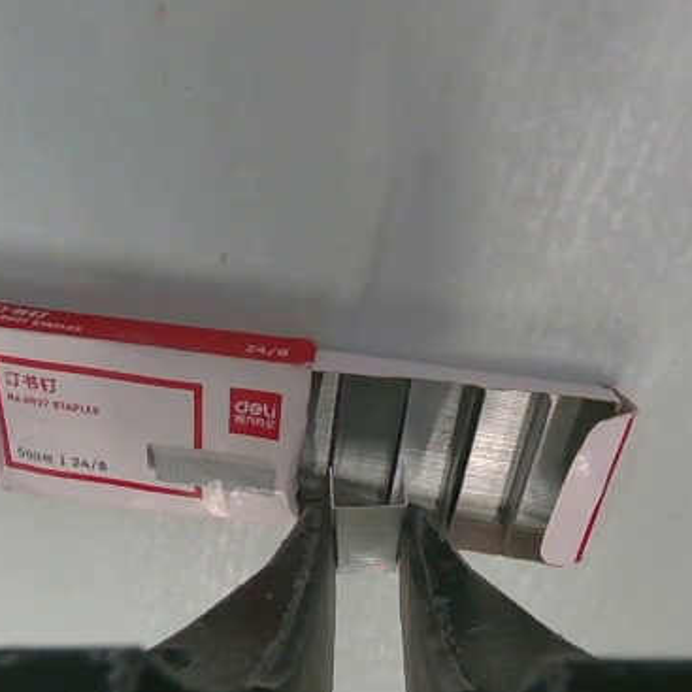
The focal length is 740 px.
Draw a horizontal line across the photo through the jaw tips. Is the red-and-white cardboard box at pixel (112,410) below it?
no
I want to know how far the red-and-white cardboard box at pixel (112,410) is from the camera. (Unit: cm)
14.3 centimeters
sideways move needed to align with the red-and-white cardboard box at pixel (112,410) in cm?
5.0 centimeters to the left
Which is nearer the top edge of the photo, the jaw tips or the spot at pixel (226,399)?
the spot at pixel (226,399)
